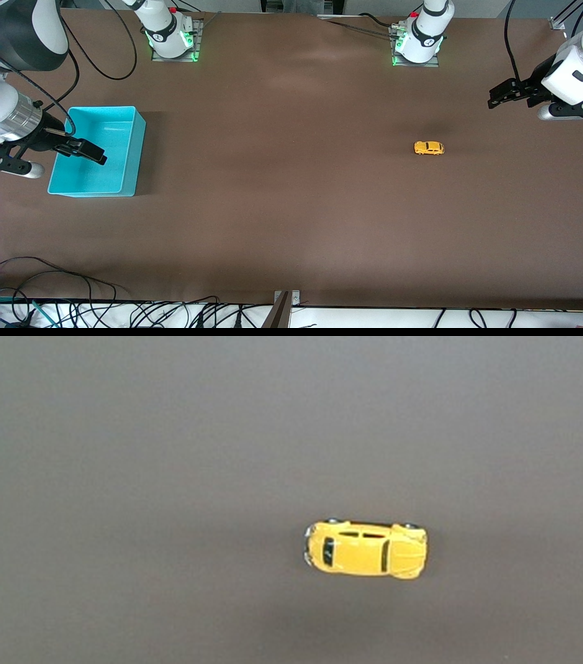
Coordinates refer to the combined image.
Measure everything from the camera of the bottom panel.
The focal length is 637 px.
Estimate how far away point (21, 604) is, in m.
0.605
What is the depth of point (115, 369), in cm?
55.6
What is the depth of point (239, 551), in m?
0.592
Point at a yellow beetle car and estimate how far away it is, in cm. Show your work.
Pixel: (365, 550)
Endpoints: (304, 544), (426, 553)
Span in pixels = √((426 - 304)² + (553 - 544)²) = 122 px
True span ≈ 11.0 cm
Depth = focal length · true span / span in pixels = 637 · 11.0 / 122 = 57.4 cm
